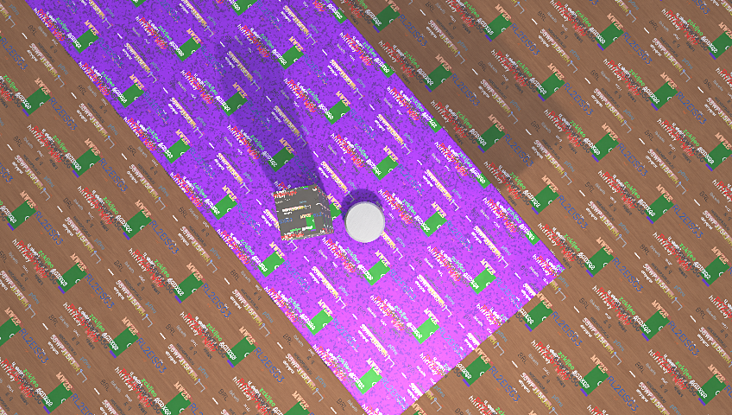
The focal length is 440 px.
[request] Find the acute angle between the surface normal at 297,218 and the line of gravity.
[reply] 0°
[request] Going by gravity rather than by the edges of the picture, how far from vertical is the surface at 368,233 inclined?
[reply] 90°
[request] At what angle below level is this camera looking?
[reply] 86°
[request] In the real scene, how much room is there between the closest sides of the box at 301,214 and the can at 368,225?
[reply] 0.026 m
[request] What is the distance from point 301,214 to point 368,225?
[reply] 0.221 m
